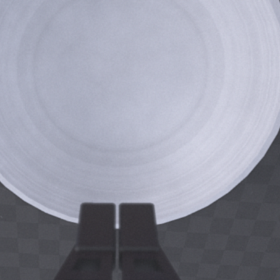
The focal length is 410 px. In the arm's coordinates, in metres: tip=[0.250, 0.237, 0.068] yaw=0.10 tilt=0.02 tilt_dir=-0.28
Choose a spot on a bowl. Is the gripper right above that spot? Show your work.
Bowl: pixel (122, 97)
Where the gripper would land: (114, 74)
Offset right in the picture ≈ 0.004 m
Offset up in the picture ≈ -0.012 m
Picture right, in the arm's axes = (cos(yaw), sin(yaw)) = (cos(0.10), sin(0.10)) = (0.995, 0.100)
Picture up, in the arm's axes = (-sin(yaw), cos(yaw)) = (-0.100, 0.995)
Move = offset right × picture right + offset up × picture up = 0.004 × (0.995, 0.100) + (-0.012) × (-0.100, 0.995) = (0.005, -0.012) m
Goal = tip + move = (0.250, 0.237) + (0.005, -0.012) = (0.255, 0.225) m
Length of the move = √(0.005² + (-0.012)²) = 0.013 m
Lined up (within 0.02 m)? 0.013 < 0.02, so yes
